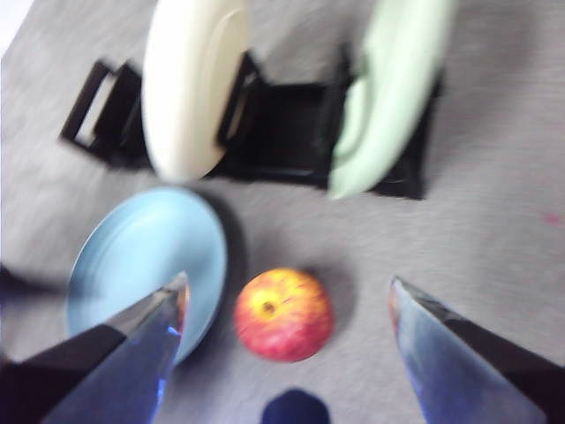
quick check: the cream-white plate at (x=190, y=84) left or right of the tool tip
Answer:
left
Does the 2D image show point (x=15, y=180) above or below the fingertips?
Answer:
above
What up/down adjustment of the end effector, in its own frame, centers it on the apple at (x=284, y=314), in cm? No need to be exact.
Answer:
down by 10
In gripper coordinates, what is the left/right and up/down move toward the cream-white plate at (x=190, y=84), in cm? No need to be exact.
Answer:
left by 7 and up by 5
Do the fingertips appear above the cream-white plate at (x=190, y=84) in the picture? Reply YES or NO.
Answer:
NO
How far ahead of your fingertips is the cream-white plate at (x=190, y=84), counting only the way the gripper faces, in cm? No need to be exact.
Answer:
18
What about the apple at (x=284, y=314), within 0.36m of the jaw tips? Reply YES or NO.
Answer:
YES
